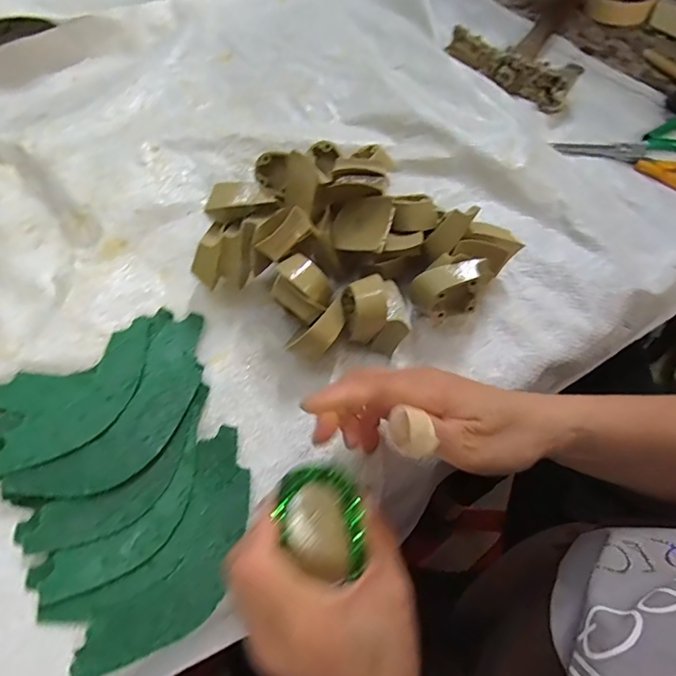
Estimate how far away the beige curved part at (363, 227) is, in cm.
34.9
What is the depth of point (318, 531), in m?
0.223
